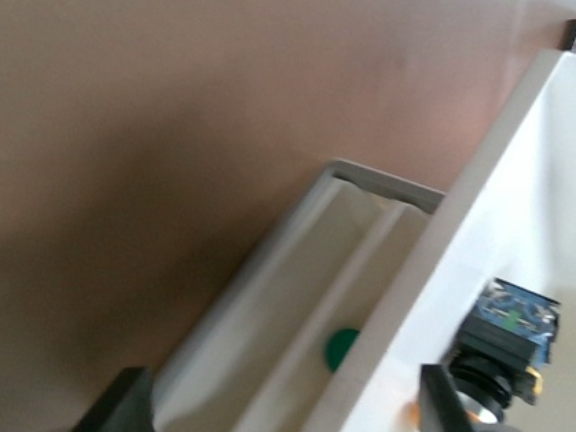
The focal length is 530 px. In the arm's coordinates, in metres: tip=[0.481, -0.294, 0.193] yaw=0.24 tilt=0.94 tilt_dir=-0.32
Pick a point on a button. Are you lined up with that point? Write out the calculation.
Button: at (506, 343)
Spot straight below the gripper: (6, 176)
Offset right in the image ≈ 0.107 m
Offset up in the image ≈ -0.051 m
Image right, in the arm's axes = (cos(yaw), sin(yaw)) = (cos(0.24), sin(0.24)) = (0.971, 0.238)
Image up, in the arm's axes = (-sin(yaw), cos(yaw)) = (-0.238, 0.971)
Move = offset right × image right + offset up × image up = 0.107 × (0.971, 0.238) + (-0.051) × (-0.238, 0.971) = (0.116, -0.024) m
Target = tip + move = (0.481, -0.294) + (0.116, -0.024) = (0.597, -0.318) m
Distance to move = √(0.116² + (-0.024)²) = 0.118 m
Lined up (within 0.02 m)? 0.118 ≥ 0.02, so no
